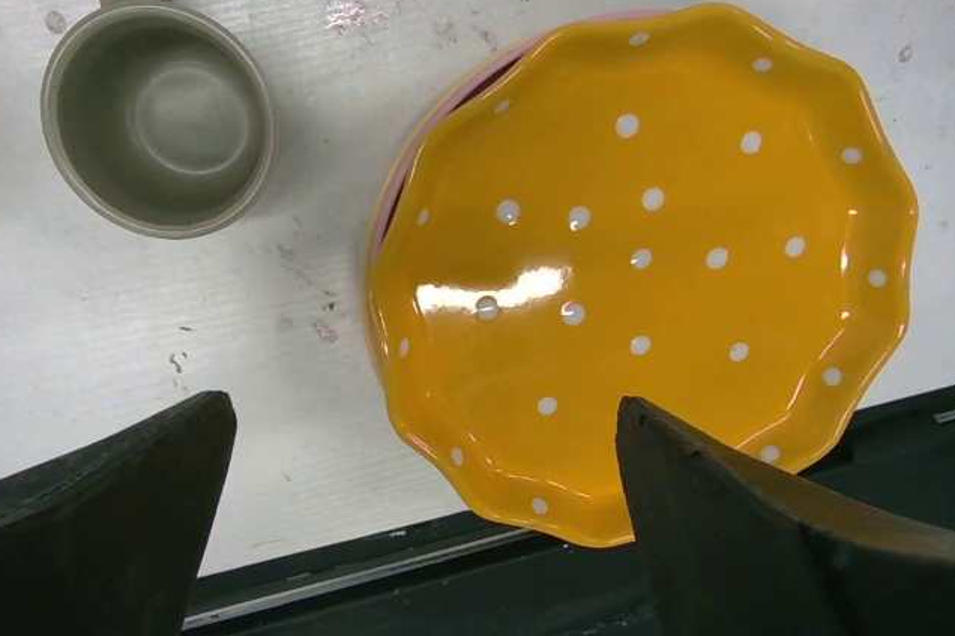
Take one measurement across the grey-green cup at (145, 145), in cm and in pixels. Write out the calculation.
Physical size ≈ 6.6 cm
Edges: (112, 221), (203, 17)
Size in pixels = √((203 - 112)² + (221 - 17)²) = 223 px
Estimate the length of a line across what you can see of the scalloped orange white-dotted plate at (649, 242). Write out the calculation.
Physical size ≈ 18.9 cm
Edges: (381, 370), (895, 161)
Size in pixels = √((895 - 381)² + (370 - 161)²) = 555 px
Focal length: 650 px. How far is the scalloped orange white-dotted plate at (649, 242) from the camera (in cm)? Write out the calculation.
Distance from the camera = focal length · physical size / size in pixels = 650 · 18.9 / 555 = 22.1 cm
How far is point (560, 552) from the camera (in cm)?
34.3
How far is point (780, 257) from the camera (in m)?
0.240
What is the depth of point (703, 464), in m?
0.099
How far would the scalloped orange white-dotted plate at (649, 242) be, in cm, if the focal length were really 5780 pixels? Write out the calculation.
Distance from the camera = focal length · physical size / size in pixels = 5780 · 18.9 / 555 = 196.8 cm
